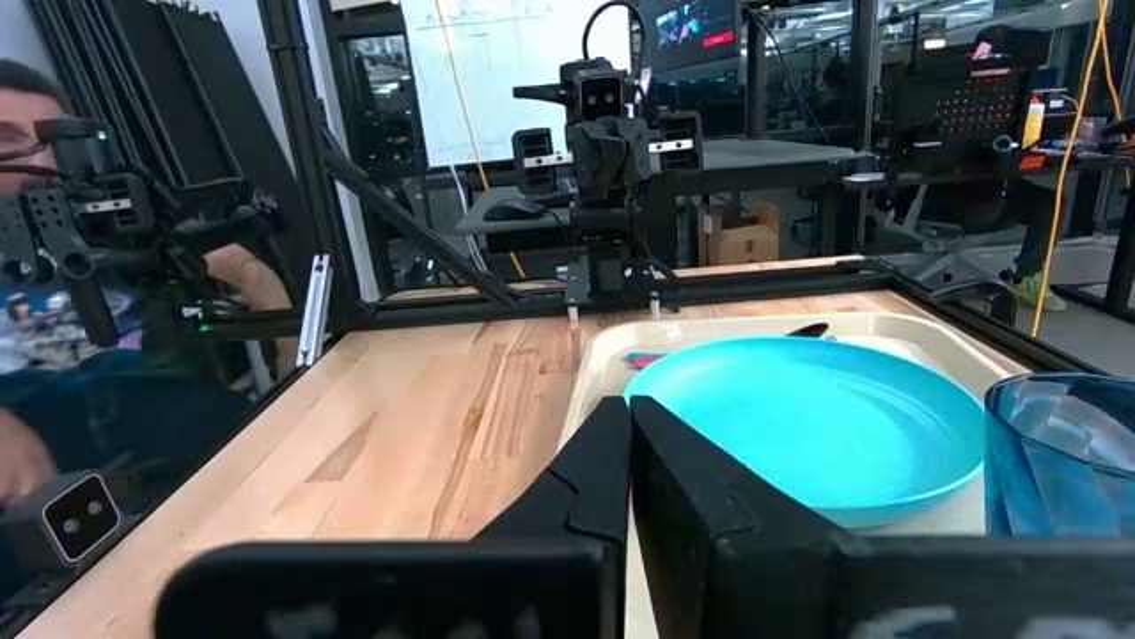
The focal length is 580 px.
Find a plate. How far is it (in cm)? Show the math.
Position in the image: (816, 423)
Edge pixels: (700, 344), (964, 488)
Size in the image = √((964 - 700)² + (488 - 344)²) = 301 px
Actual size ≈ 22.1 cm
Distance from the camera = focal length · actual size / size in the image = 580 · 22.1 / 301 = 42.6 cm
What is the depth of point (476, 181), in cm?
313.6
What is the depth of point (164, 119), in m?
2.382
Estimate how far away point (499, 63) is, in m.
2.923
